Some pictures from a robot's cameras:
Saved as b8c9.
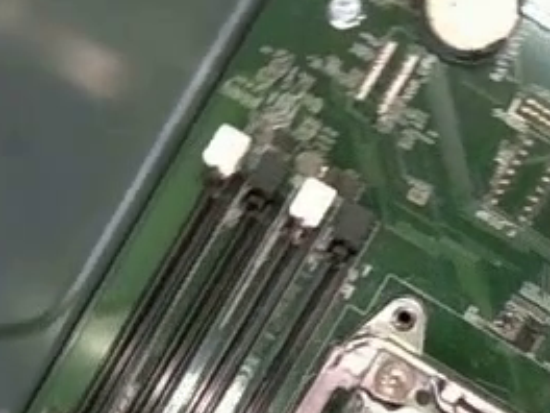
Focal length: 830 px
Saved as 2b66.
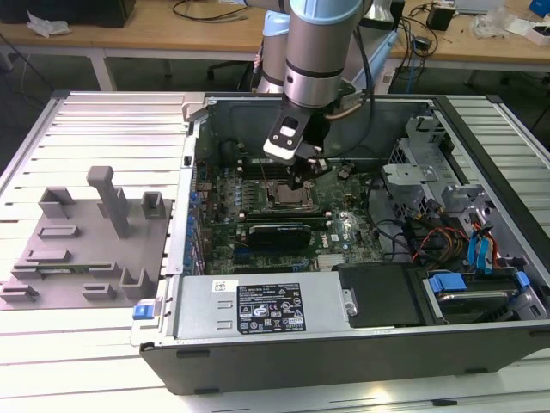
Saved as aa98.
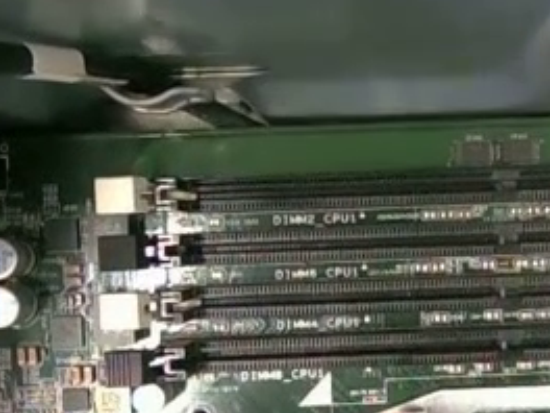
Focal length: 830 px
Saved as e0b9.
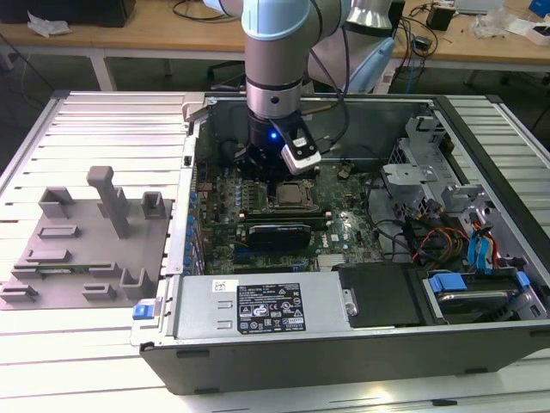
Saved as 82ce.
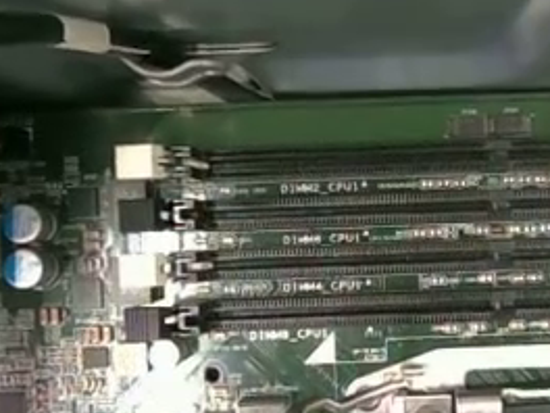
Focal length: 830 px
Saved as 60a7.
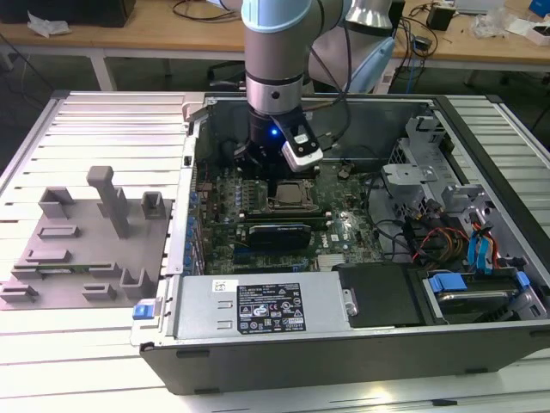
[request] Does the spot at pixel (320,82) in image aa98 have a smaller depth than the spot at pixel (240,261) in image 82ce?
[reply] Yes.
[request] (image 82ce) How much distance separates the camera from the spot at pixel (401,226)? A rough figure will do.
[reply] 7 in.
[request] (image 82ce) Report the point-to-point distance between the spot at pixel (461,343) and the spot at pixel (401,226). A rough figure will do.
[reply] 1 in.
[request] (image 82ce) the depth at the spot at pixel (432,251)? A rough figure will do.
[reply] 7 in.
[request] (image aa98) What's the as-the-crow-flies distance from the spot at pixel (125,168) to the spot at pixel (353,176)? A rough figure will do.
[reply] 2 in.
